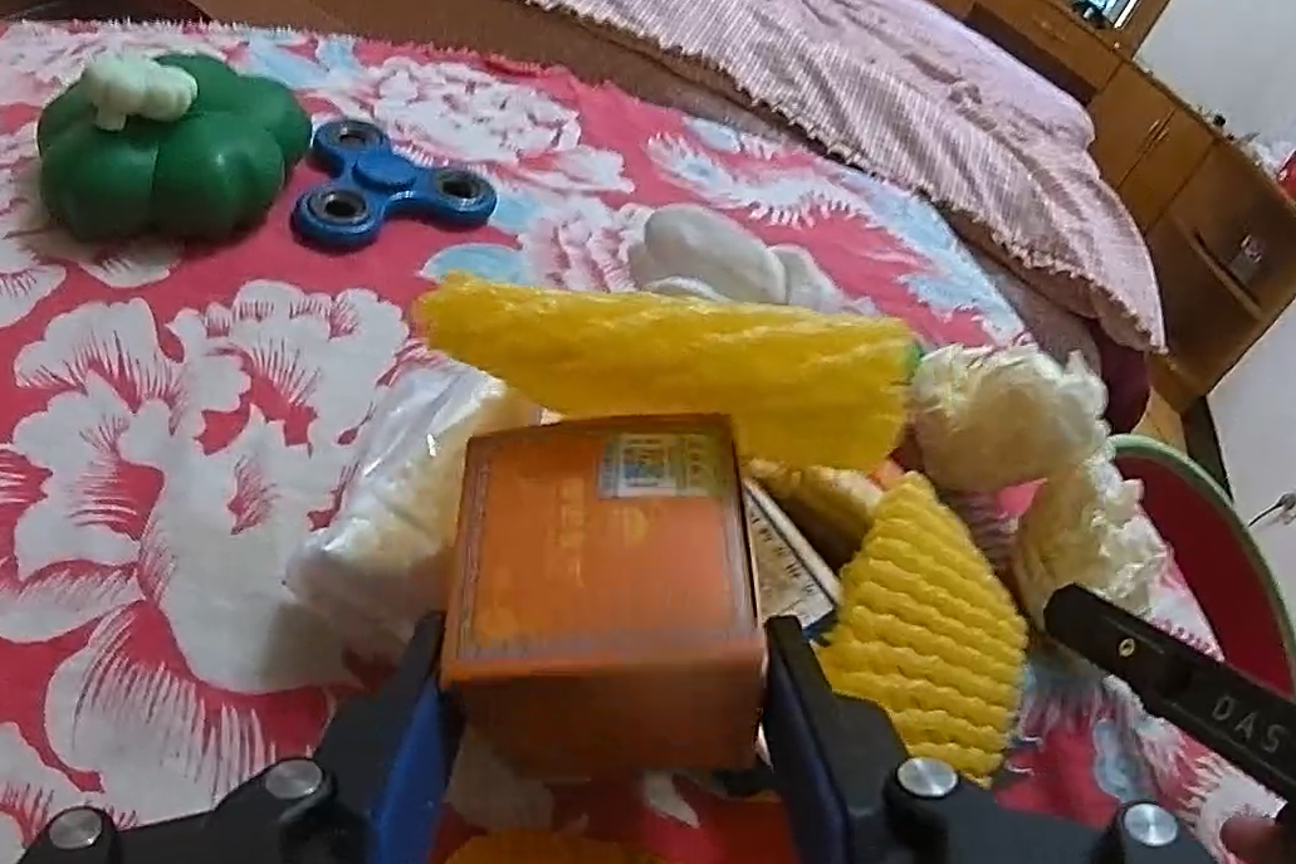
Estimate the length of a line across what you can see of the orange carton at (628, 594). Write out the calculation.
Physical span ≈ 4.1 cm
Edges: (451, 606), (753, 587)
Apparent span = √((753 − 451)² + (606 − 587)²) = 303 px
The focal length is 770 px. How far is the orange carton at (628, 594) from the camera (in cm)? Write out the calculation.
Distance from the camera = focal length × physical span / apparent span = 770 × 4.1 / 303 = 10.4 cm
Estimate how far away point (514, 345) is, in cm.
11.9
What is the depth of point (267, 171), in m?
0.206
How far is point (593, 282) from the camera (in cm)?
25.8
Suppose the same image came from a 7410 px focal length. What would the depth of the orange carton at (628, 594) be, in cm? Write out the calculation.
Distance from the camera = focal length × physical span / apparent span = 7410 × 4.1 / 303 = 100.3 cm
